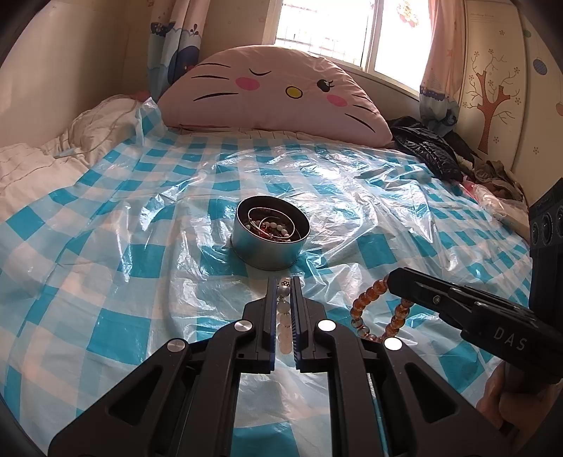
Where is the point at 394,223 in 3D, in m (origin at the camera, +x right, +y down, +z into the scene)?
(0.209, -0.011, 0.355)

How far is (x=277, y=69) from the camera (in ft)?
2.423

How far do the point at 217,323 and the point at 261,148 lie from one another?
2.139ft

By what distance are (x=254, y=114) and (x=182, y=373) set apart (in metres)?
0.907

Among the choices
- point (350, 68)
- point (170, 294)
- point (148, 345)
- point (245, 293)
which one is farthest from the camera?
point (350, 68)

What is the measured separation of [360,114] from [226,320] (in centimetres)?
98.3

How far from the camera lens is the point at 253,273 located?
0.831ft

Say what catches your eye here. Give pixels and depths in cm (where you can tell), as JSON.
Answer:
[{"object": "round metal tin", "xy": [262, 254], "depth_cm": 25.3}, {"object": "crinkled blue-and-white checked plastic sheet", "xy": [352, 197], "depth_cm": 44.2}, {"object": "pale pearl-like bead bracelet", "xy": [283, 309]}, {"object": "rumpled white quilt", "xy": [42, 158]}, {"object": "pink cat-face pillow", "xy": [274, 91], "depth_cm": 76.2}, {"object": "amber bead bracelet", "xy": [366, 302]}]

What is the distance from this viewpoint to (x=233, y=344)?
6.8 cm

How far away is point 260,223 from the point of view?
0.288 metres

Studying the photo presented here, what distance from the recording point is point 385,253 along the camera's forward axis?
0.301 m

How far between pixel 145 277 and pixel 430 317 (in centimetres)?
34.1

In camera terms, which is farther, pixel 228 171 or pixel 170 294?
pixel 228 171

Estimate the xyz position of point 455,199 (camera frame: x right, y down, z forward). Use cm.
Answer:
(68.2, -11.4, 63.0)

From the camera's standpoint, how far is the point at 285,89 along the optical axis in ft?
2.509

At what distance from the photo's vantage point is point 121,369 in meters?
0.111

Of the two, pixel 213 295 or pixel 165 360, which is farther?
pixel 213 295

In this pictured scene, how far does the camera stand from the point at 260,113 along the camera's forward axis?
0.797 metres
